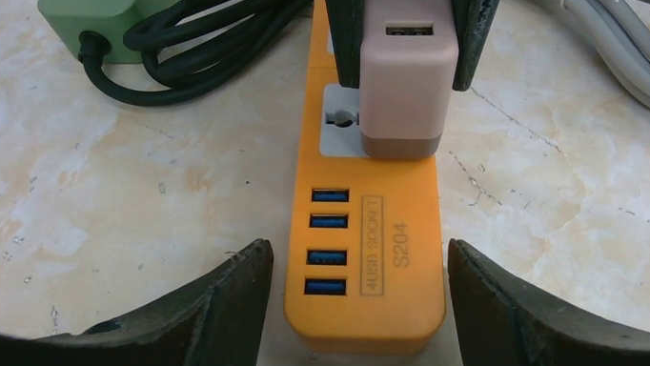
Right or left — which way should the gripper go to back away from the green adapter? Format: JSON
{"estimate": "right"}
Which sideways direction should the gripper take to stay clear of the pink USB plug? Format: JSON
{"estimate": "left"}
Depth from the camera, the pink USB plug as reference: is the green adapter closer or farther? Format: JSON
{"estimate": "farther"}
Considering only the image's vertical axis, to reach the green adapter, which way does the pink USB plug need to move? Format: JSON
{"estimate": "up"}
